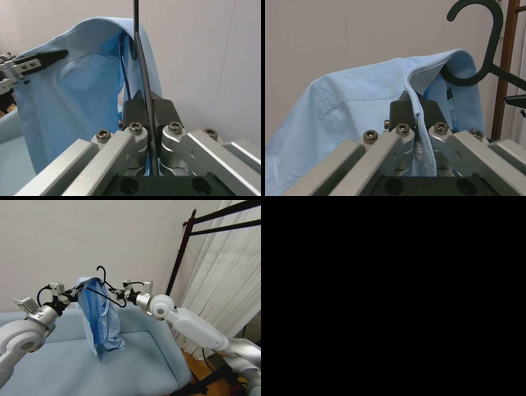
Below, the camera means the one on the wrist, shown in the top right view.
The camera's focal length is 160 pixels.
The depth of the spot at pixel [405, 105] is 6 in.
